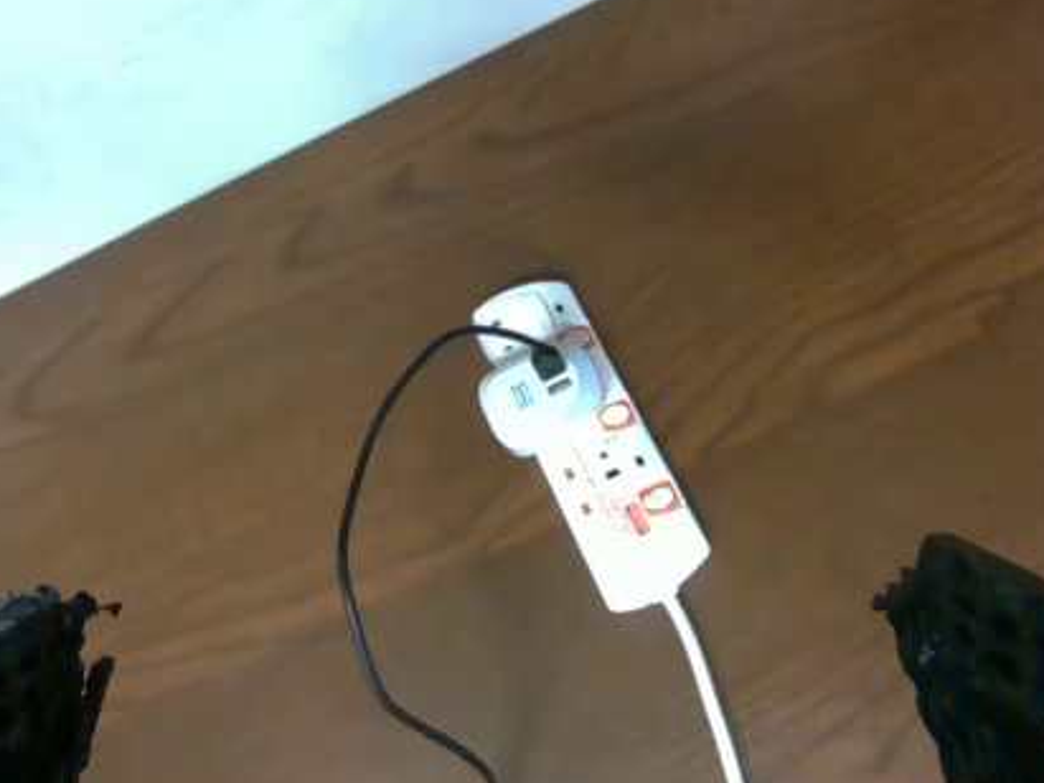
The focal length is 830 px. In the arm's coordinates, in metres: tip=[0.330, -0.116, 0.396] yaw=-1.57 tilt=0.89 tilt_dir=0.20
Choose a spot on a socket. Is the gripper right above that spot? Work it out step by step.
Socket: pixel (600, 461)
Spot straight below the gripper: (635, 702)
Error right in the picture: about -0.009 m
Error up in the picture: about 0.131 m
Picture right, in the arm's axes = (cos(yaw), sin(yaw)) = (cos(-1.57), sin(-1.57)) = (0.001, -1.000)
Picture up, in the arm's axes = (-sin(yaw), cos(yaw)) = (1.000, 0.001)
Move = error right * picture right + error up * picture up = -0.009 * (0.001, -1.000) + 0.131 * (1.000, 0.001) = (0.131, 0.009) m
Target = tip + move = (0.330, -0.116) + (0.131, 0.009) = (0.461, -0.107) m
Distance to move = sqrt(0.131^2 + 0.009^2) = 0.131 m
Lined up (within 0.02 m)? 0.131 >= 0.02, so no
